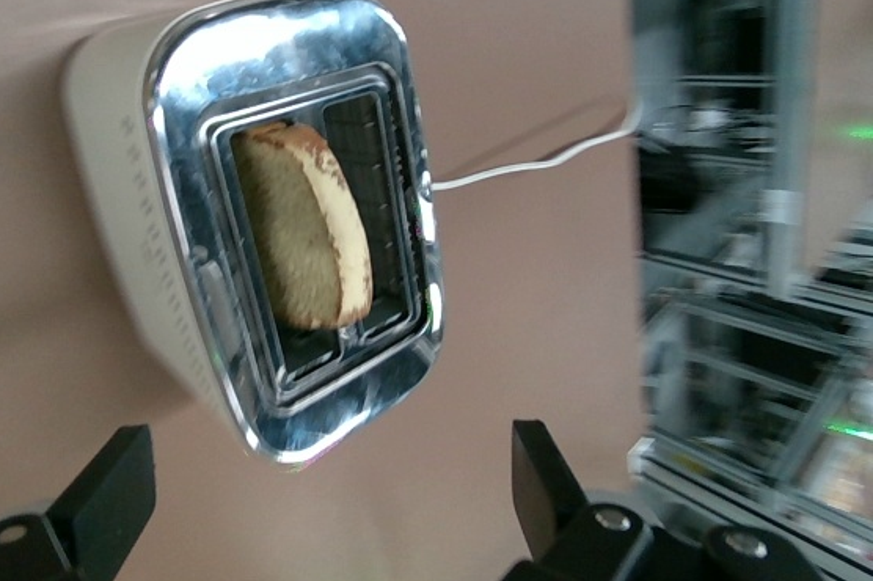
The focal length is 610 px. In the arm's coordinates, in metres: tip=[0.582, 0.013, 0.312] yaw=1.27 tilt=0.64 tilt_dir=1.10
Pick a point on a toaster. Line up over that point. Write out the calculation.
Toaster: pixel (182, 258)
Going straight down, the gripper lands at: (83, 222)
Error right in the picture ≈ 0.009 m
Error up in the picture ≈ 0.014 m, after correcting for the viewing angle (in raw pixels, the point is below the landing spot)
Picture right, in the arm's axes = (cos(yaw), sin(yaw)) = (cos(1.27), sin(1.27)) = (0.296, 0.955)
Picture up, in the arm's axes = (-sin(yaw), cos(yaw)) = (-0.955, 0.296)
Move = error right × picture right + error up × picture up = 0.009 × (0.296, 0.955) + 0.014 × (-0.955, 0.296) = (-0.011, 0.013) m
Goal = tip + move = (0.582, 0.013) + (-0.011, 0.013) = (0.571, 0.026) m
Length of the move = √((-0.011)² + 0.013²) = 0.017 m
Lined up already (within 0.02 m)? 0.017 < 0.02, so yes
